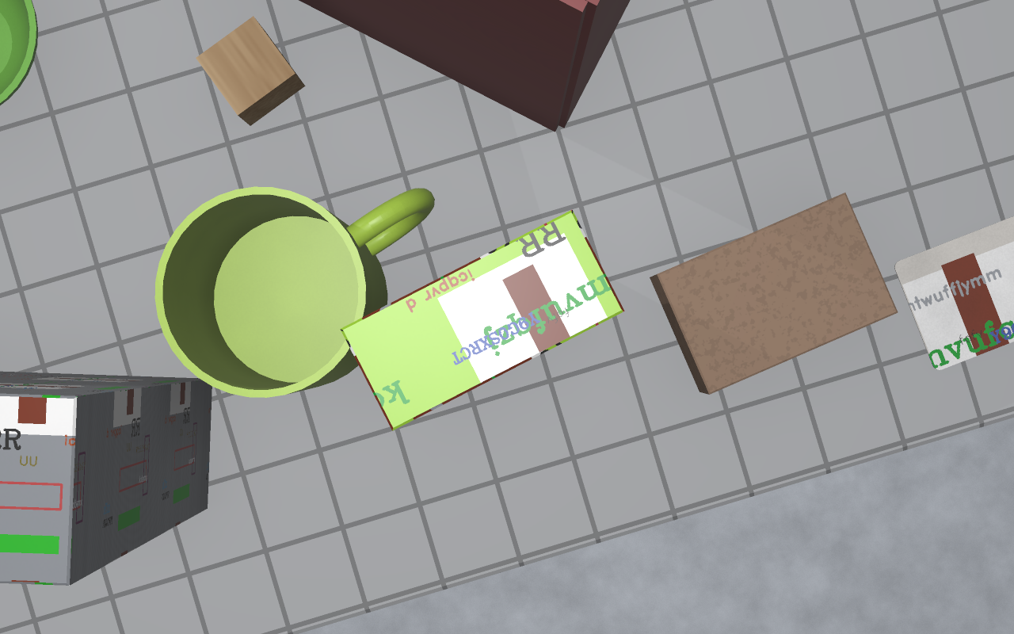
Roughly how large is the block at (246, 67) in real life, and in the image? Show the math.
Physical size ≈ 3.9 cm
Edges: (225, 37), (276, 107)
Apparent size = √((276 − 225)² + (107 − 37)²) = 87 px
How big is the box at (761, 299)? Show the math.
Physical size ≈ 9.3 cm
Edges: (676, 337), (871, 252)
Apparent size = √((871 − 676)² + (337 − 252)²) = 213 px
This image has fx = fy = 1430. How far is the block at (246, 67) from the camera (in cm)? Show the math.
Depth = focal length × physical size / apparent size = 1430 × 3.9 / 87 = 64.1 cm
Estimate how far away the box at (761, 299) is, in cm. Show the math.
Depth = focal length × physical size / apparent size = 1430 × 9.3 / 213 = 62.4 cm
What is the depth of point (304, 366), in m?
0.659
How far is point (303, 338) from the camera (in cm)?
65.9
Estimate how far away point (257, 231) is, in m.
0.660
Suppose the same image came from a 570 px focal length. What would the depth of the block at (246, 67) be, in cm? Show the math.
Depth = focal length × physical size / apparent size = 570 × 3.9 / 87 = 25.6 cm
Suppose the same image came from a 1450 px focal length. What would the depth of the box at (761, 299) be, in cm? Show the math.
Depth = focal length × physical size / apparent size = 1450 × 9.3 / 213 = 63.3 cm
